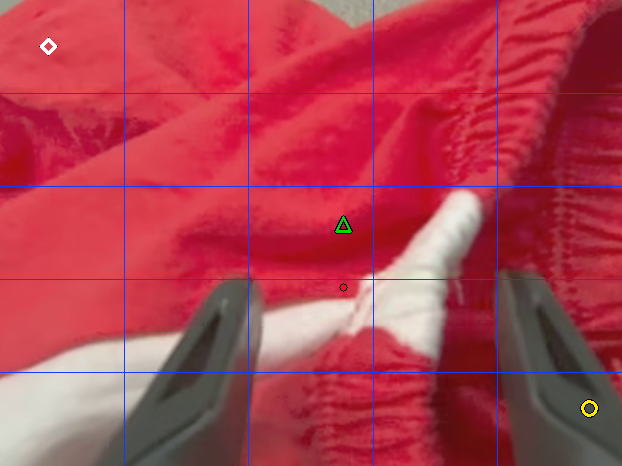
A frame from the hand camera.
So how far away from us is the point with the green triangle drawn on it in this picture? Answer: It's 5 inches away.
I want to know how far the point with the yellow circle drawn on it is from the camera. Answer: Maybe 3 inches.
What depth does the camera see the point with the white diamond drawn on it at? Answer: It's roughly 8 inches from the lens.
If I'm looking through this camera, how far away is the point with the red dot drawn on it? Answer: Close to 5 inches.
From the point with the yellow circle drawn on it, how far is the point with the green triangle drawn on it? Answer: Around 2 inches, point to point.
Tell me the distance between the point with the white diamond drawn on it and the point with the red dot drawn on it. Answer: My estimate is 5 inches.
